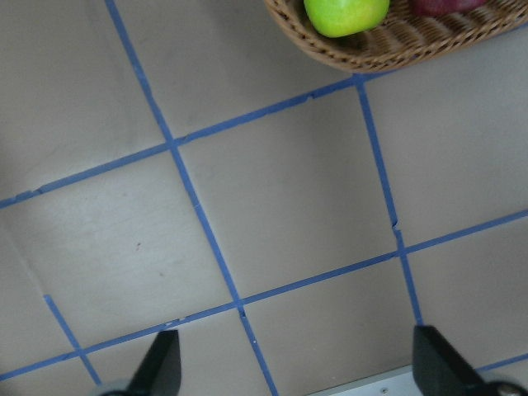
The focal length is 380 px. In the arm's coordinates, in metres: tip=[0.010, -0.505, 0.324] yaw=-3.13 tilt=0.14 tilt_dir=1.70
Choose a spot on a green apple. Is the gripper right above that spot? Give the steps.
Green apple: pixel (336, 18)
Spot straight below the gripper: (270, 179)
Offset right in the picture ≈ 0.062 m
Offset up in the picture ≈ 0.167 m
Picture right, in the arm's axes = (cos(yaw), sin(yaw)) = (cos(-3.13), sin(-3.13)) = (-1.000, -0.012)
Picture up, in the arm's axes = (-sin(yaw), cos(yaw)) = (0.012, -1.000)
Move = offset right × picture right + offset up × picture up = 0.062 × (-1.000, -0.012) + 0.167 × (0.012, -1.000) = (-0.060, -0.168) m
Target = tip + move = (0.010, -0.505) + (-0.060, -0.168) = (-0.050, -0.673) m
Distance to move = √((-0.060)² + (-0.168)²) = 0.178 m
Lined up (within 0.02 m)? 0.178 ≥ 0.02, so no
